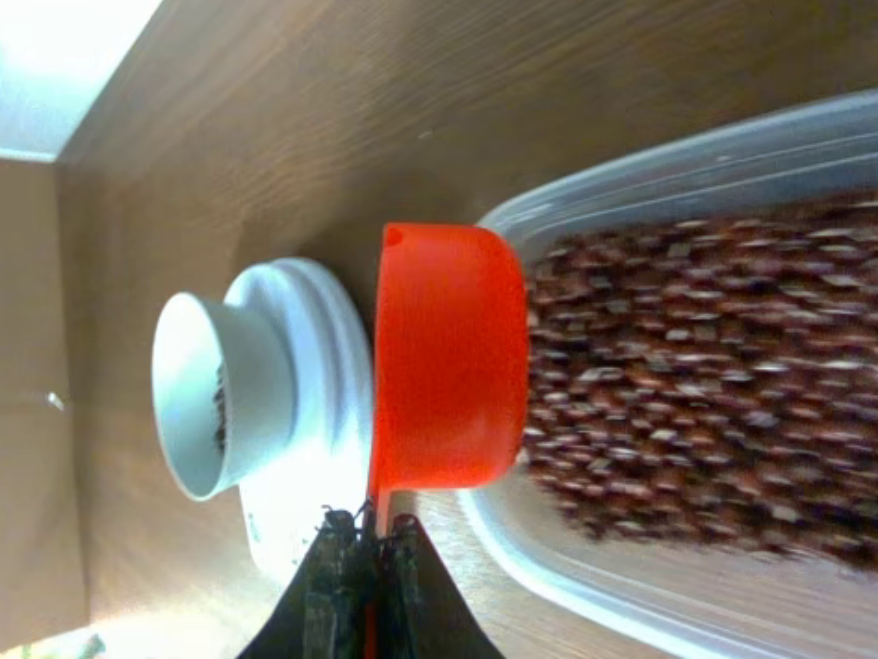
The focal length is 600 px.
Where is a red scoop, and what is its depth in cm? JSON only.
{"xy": [442, 362], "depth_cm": 11.5}
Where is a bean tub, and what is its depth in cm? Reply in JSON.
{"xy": [685, 158], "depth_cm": 13.5}
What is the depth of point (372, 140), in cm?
34.3
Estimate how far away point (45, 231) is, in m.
1.03
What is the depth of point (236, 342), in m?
0.32
